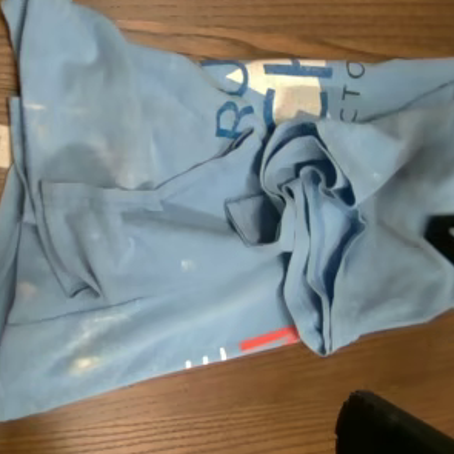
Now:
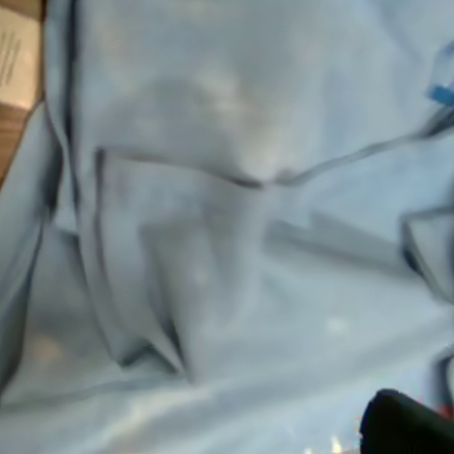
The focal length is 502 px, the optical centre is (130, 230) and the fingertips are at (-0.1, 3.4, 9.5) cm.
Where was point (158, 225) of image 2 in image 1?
[72, 213]
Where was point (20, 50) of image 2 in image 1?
[1, 140]
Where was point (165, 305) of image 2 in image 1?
[84, 256]
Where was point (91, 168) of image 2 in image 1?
[37, 190]
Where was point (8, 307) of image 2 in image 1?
[8, 270]
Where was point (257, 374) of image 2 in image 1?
[155, 303]
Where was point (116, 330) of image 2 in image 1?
[65, 275]
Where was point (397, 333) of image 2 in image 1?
[234, 269]
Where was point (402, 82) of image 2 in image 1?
[199, 130]
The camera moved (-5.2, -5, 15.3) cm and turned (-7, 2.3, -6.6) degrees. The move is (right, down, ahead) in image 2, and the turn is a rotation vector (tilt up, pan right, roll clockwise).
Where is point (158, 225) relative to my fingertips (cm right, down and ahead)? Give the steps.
Same point in image 1: (72, 213)
Lens distortion: small
With the camera's turn undone = (72, 213) rotated by (7, -2.3, 6.6) degrees = (57, 143)
Parallax in x = 57 - 158 = -101 px
Pixels from centre = 57 - 130 = -73 px
Depth = (focal length × move right - pixels from centre × move ahead) / parallax = (502 × (-5.2) - (-73) × 15.3) / (-101) = (-2610.4 - (-1116.9)) / (-101) = -1493.5 / (-101) = 14.8 cm
Right of the camera = (x - centre x) × depth / focal length = (158 - 130) × 14.8 / 502 = 0.8 cm
Down from the camera = (y - centre y) × depth / focal length = (225 - 230) × 14.8 / 502 = -0.1 cm
From the fingertips = (right, down, depth) - fingertips = (0.8, -0.1, 14.8) - (-0.1, 3.4, 9.5) = (0.9, -3.5, 5.3) cm
Is that point where the fingertips would close? no
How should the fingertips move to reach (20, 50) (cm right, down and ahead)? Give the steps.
Same point in image 1: (1, 140)
Lens distortion: small
With the camera's turn undone = (1, 140) rotated by (7, -2.3, 6.6) degrees = (-10, 57)
Parallax in x = -10 - 20 = -30 px
Pixels from centre = -10 - 130 = -140 px
Depth = (focal length × move right - pixels from centre × move ahead) / parallax = (502 × (-5.2) - (-140) × 15.3) / (-30) = (-2610.4 - (-2142)) / (-30) = -468.4 / (-30) = 15.6 cm
Right of the camera = (x - centre x) × depth / focal length = (20 - 130) × 15.6 / 502 = -3.4 cm
Down from the camera = (y - centre y) × depth / focal length = (50 - 230) × 15.6 / 502 = -5.6 cm
From the fingertips = (right, down, depth) - fingertips = (-3.4, -5.6, 15.6) - (-0.1, 3.4, 9.5) = (-3.3, -9.0, 6.1) cm
Is that point where the fingertips would close? no
